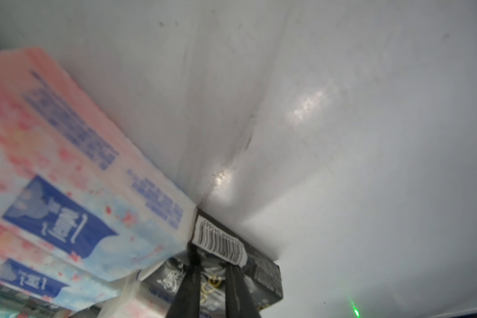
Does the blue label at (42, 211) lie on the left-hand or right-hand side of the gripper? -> From what I can see, left.
